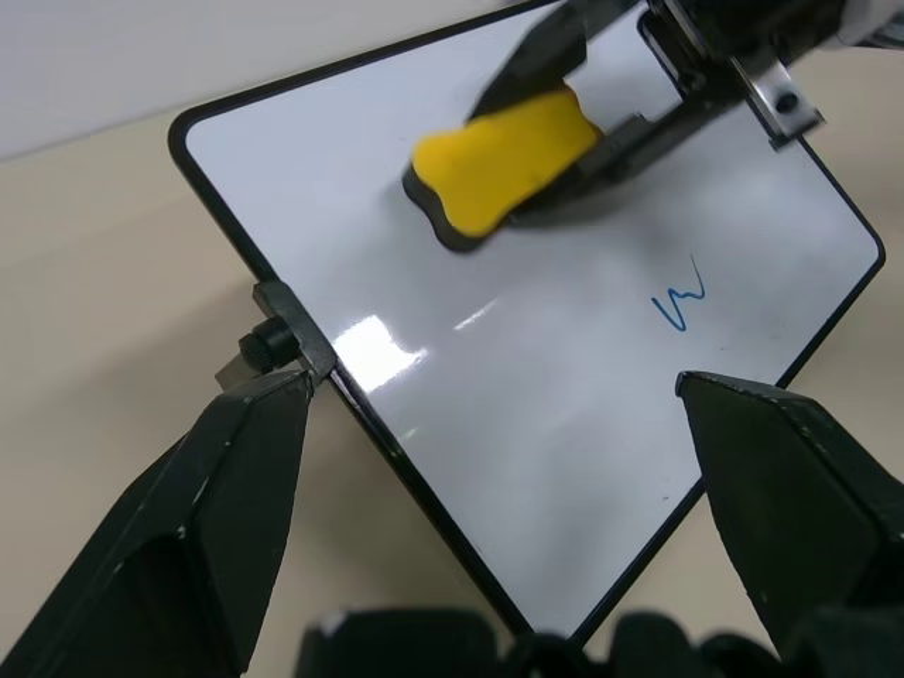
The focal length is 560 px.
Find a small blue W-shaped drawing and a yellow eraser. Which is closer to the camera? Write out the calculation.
Small blue W-shaped drawing: pixel (675, 295), depth ≈ 22.3 cm
Yellow eraser: pixel (469, 175), depth ≈ 17.9 cm
Compare the depths: 17.9 < 22.3
Closer: yellow eraser
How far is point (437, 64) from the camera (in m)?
0.21
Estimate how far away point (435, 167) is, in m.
0.18
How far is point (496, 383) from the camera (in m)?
0.18
